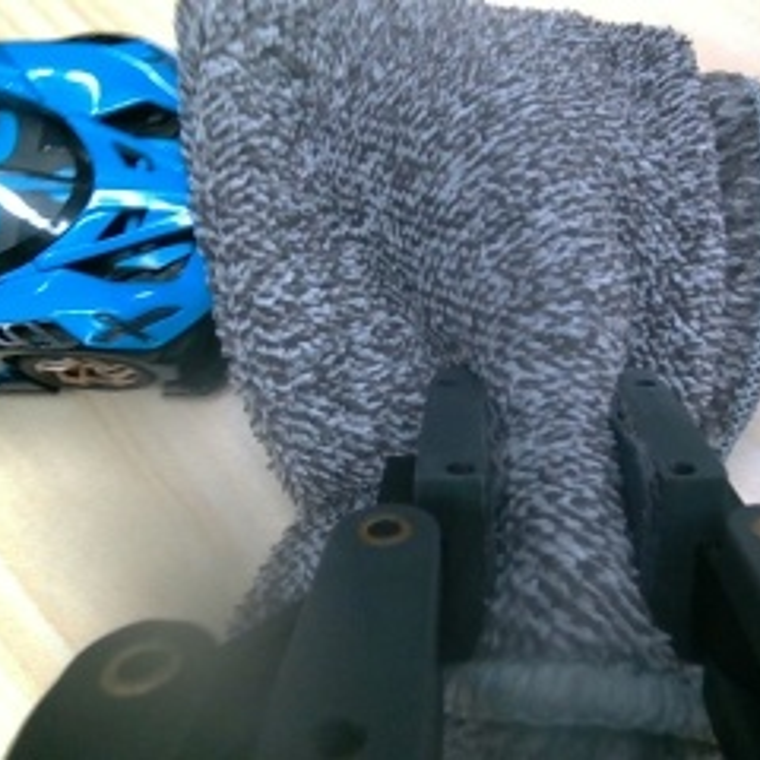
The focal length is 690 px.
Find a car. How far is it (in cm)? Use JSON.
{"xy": [7, 267], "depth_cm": 11.6}
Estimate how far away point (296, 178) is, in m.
0.10
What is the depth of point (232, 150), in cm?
10.0
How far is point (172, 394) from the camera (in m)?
0.13
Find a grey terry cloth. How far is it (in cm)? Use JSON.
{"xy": [492, 188], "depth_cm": 10.0}
